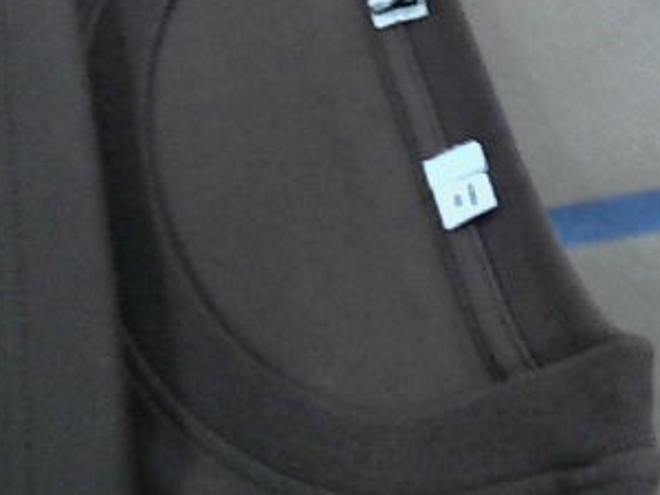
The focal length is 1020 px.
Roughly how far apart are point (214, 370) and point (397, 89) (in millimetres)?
76

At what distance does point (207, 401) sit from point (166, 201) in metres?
0.051

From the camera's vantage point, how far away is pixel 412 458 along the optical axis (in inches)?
7.92

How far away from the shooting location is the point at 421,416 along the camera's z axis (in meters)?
0.205

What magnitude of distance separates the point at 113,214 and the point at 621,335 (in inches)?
4.77

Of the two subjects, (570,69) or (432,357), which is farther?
(570,69)

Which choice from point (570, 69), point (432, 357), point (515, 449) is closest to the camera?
point (515, 449)

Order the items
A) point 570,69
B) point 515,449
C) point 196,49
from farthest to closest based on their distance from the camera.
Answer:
point 196,49
point 570,69
point 515,449

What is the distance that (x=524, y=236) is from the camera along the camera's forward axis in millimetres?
215

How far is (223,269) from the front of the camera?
9.33 inches

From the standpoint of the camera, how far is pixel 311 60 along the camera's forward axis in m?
0.248

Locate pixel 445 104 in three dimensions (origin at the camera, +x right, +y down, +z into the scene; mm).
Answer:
(27, -33, 233)

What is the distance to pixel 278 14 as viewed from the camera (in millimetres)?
254

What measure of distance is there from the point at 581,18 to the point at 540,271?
2.68 inches

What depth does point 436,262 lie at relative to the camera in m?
0.221

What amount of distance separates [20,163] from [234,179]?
5.0 centimetres

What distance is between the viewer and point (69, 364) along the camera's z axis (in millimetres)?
228

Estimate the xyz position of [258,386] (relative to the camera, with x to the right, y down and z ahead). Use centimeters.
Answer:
(-1.5, 2.9, 22.1)

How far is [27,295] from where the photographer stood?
23.6 centimetres

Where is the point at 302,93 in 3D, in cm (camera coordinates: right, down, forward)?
(-0.7, -3.7, 24.6)

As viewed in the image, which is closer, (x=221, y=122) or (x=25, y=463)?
(x=25, y=463)

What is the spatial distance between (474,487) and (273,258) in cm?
7.1
